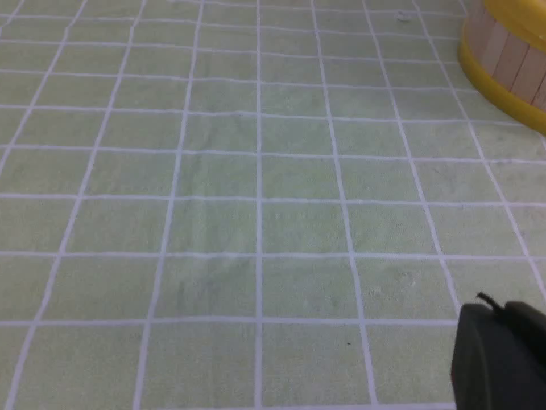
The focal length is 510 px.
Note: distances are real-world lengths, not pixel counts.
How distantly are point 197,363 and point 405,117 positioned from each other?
22.2 centimetres

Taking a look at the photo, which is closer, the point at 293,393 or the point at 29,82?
the point at 293,393

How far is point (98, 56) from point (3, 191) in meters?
0.139

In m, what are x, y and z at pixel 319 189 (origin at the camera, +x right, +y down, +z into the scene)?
(0.027, -0.009, 0.299)

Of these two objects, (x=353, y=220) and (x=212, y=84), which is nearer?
(x=353, y=220)

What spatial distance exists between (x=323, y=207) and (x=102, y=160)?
131 mm

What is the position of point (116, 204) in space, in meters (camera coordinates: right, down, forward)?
(-0.084, 0.000, 0.283)

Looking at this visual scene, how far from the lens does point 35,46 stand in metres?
0.382

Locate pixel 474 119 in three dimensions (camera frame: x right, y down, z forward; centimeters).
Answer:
(14.1, -6.0, 35.5)

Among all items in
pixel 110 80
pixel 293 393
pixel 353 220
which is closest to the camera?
pixel 293 393

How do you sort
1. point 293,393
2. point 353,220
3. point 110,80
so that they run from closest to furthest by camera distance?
point 293,393
point 353,220
point 110,80

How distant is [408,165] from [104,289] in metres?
0.189

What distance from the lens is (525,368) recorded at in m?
0.088

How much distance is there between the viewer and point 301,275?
0.256 meters

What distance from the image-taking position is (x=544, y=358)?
0.297 feet

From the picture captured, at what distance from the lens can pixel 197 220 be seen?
278 millimetres

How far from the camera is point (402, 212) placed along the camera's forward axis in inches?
11.42

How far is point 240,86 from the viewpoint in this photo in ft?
1.201

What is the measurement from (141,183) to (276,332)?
0.394 ft

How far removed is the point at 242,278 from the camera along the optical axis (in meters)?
0.253

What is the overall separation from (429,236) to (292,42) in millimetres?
212

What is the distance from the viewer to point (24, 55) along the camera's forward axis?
1.225ft

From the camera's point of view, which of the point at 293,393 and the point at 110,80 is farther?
the point at 110,80
